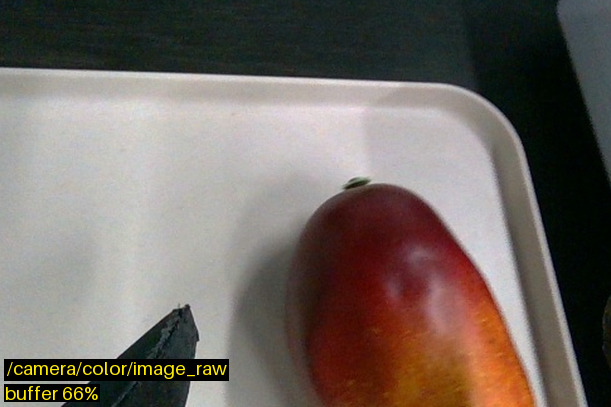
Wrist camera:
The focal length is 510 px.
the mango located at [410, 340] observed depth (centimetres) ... 13
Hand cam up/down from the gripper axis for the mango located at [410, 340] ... down
